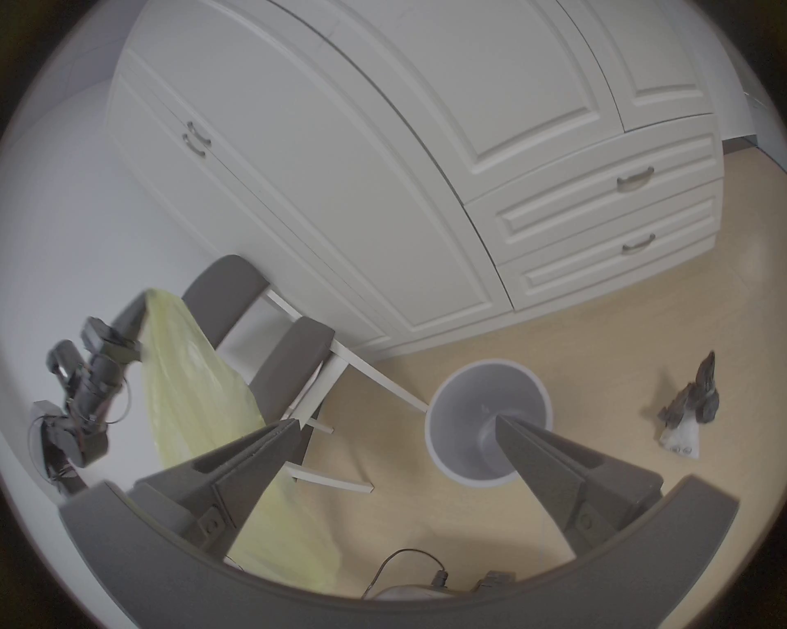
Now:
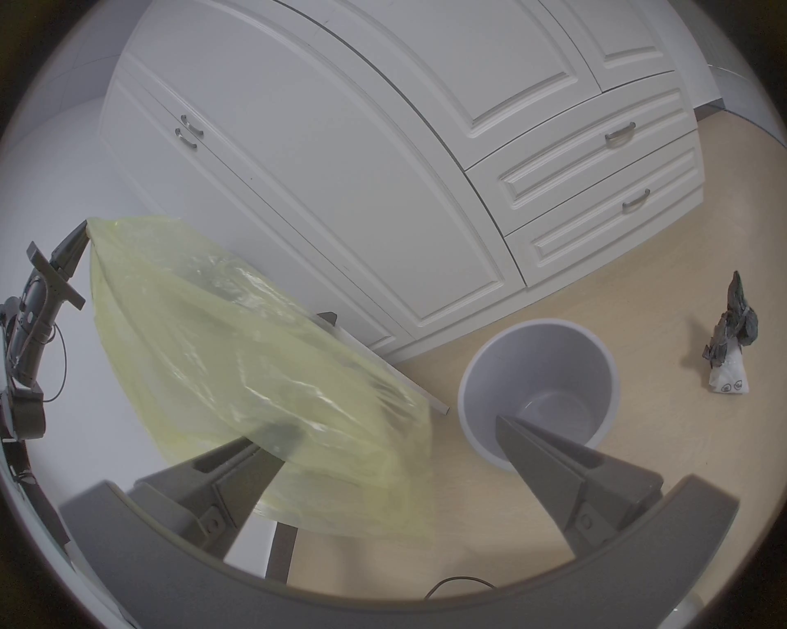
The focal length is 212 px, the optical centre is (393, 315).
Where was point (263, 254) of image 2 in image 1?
[271, 257]
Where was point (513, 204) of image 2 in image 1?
[509, 239]
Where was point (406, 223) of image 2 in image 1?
[403, 246]
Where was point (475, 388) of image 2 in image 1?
[443, 405]
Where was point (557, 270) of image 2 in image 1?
[545, 299]
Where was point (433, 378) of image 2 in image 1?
[419, 378]
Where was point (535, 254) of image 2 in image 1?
[525, 283]
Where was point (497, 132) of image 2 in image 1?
[501, 169]
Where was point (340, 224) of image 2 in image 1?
[343, 240]
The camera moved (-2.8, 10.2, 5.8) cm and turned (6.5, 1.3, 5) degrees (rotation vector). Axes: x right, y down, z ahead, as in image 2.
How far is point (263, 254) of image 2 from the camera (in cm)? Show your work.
Same point in image 1: (271, 257)
Lens distortion: too large to triangulate
Depth by eye ≈ 56.3 cm
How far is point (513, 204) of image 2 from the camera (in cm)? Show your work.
Same point in image 1: (509, 239)
Lens distortion: too large to triangulate
Depth by eye ≈ 40.5 cm
